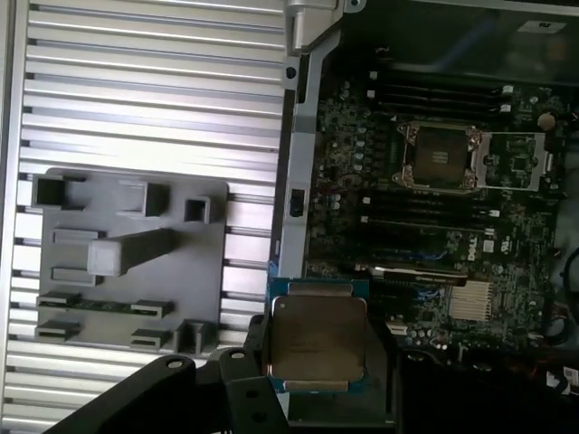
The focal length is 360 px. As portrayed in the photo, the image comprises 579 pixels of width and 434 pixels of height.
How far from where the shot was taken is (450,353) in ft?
1.348

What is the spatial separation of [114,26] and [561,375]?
64.7 centimetres

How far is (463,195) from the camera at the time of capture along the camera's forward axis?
1.320 feet

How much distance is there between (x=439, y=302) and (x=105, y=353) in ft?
1.342

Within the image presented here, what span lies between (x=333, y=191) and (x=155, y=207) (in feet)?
0.667

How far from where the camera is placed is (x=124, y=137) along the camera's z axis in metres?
0.426

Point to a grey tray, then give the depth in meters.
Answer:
(128, 254), 0.302 meters

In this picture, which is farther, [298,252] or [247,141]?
[247,141]

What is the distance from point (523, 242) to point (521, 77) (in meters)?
0.185

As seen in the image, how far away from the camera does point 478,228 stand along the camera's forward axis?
1.320 feet

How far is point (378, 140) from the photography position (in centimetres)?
39.6

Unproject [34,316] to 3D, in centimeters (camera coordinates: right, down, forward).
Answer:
(-31.6, 11.8, 43.7)

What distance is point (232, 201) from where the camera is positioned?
429mm

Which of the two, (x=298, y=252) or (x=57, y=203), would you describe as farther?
(x=57, y=203)

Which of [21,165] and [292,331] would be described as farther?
[21,165]

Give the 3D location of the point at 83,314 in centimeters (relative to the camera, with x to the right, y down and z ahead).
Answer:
(-25.0, 11.2, 42.9)

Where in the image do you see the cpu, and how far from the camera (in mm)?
[317, 339], 158 mm

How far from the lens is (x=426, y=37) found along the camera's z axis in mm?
320

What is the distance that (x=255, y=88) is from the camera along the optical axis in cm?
42.1
